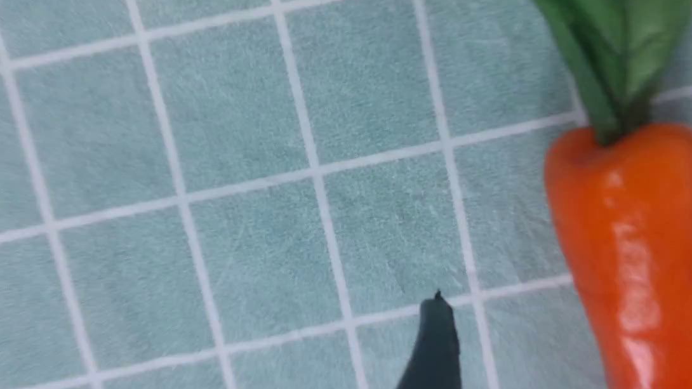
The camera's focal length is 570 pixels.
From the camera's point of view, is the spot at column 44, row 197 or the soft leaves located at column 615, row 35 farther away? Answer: the spot at column 44, row 197
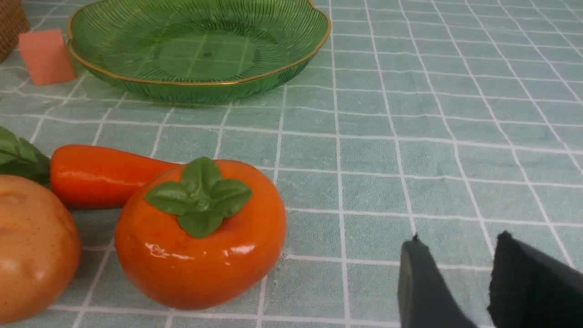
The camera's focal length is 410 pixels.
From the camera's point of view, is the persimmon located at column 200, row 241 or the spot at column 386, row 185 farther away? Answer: the spot at column 386, row 185
